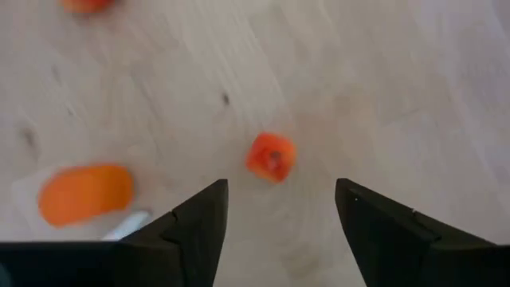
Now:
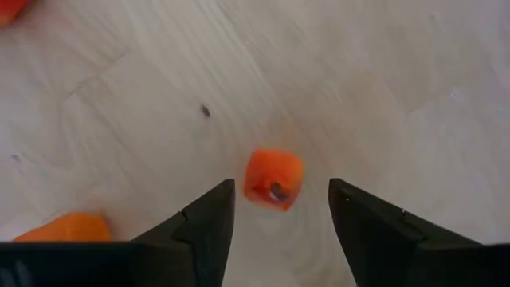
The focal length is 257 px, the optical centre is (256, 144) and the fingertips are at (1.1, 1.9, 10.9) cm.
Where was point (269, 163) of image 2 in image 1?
[270, 140]
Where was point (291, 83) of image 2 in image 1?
[295, 87]
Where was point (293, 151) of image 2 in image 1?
[290, 138]
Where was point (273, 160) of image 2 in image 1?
[274, 139]
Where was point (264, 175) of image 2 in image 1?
[265, 148]
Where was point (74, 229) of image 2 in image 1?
[104, 179]
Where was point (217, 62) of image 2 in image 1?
[241, 63]
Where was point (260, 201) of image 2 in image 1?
[259, 169]
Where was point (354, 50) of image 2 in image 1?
[346, 70]
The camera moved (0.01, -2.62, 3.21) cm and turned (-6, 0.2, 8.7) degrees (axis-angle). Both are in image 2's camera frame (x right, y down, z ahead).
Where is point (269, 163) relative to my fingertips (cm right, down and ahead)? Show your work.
Match in image 1: (270, 140)
Lens distortion: small
Corrected for the turn = (270, 140) rotated by (6, -0.2, -8.7) degrees = (266, 111)
Shift in y = 111 − 163 = -52 px
Pixels from centre = 111 − 144 = -33 px
Depth = (focal length × move down − pixels from centre × move ahead) ÷ shift = (257 × (-2.62) − (-33) × 3.21) ÷ (-52) = (-673.34 − (-105.93)) ÷ (-52) = -567.41 ÷ (-52) = 10.9 cm
Right of the camera = (x − centre x) × depth ÷ focal length = (269 − 256) × 10.9 ÷ 257 = 0.6 cm
Down from the camera = (y − centre y) × depth ÷ focal length = (163 − 144) × 10.9 ÷ 257 = 0.8 cm
Offset = (right, down, depth) − fingertips = (0.6, 0.8, 10.9) − (1.1, 1.9, 10.9) = (-0.5, -1.1, 0.0) cm
Between the fingers? yes
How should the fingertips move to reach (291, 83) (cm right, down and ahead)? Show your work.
Match in image 1: (295, 87)
Lens distortion: small
Corrected for the turn = (295, 87) rotated by (6, -0.2, -8.7) degrees = (284, 53)
Shift in y = 53 − 83 = -30 px
Pixels from centre = 53 − 144 = -91 px
Depth = (focal length × move down − pixels from centre × move ahead) ÷ shift = (257 × (-2.62) − (-91) × 3.21) ÷ (-30) = (-673.34 − (-292.11)) ÷ (-30) = -381.23 ÷ (-30) = 12.7 cm
Right of the camera = (x − centre x) × depth ÷ focal length = (291 − 256) × 12.7 ÷ 257 = 1.7 cm
Down from the camera = (y − centre y) × depth ÷ focal length = (83 − 144) × 12.7 ÷ 257 = -3.0 cm
Offset = (right, down, depth) − fingertips = (1.7, -3.0, 12.7) − (1.1, 1.9, 10.9) = (0.6, -4.9, 1.8) cm
Between the fingers? no
